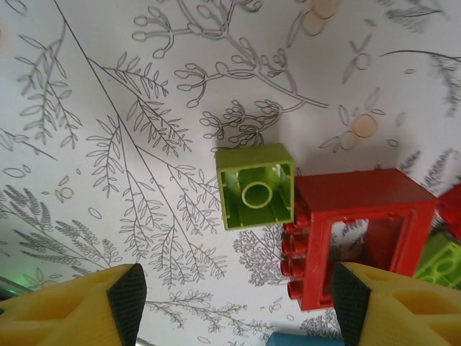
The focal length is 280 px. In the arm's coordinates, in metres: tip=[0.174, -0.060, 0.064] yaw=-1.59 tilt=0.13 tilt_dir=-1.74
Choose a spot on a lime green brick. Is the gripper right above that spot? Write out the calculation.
Lime green brick: pixel (256, 185)
Spot straight below the gripper: (227, 213)
Gap right in the picture ≈ 0.014 m
Gap up in the picture ≈ 0.010 m
Picture right, in the arm's axes = (cos(yaw), sin(yaw)) = (cos(-1.59), sin(-1.59)) = (-0.019, -1.000)
Picture up, in the arm's axes = (-sin(yaw), cos(yaw)) = (1.000, -0.019)
Move = gap right · picture right + gap up · picture up = 0.014 · (-0.019, -1.000) + 0.010 · (1.000, -0.019) = (0.010, -0.014) m
New position = tip + move = (0.174, -0.060) + (0.010, -0.014) = (0.184, -0.074) m
Length of the move = √(0.010² + (-0.014)²) = 0.017 m
Lined up (within 0.02 m)? 0.017 < 0.02, so yes
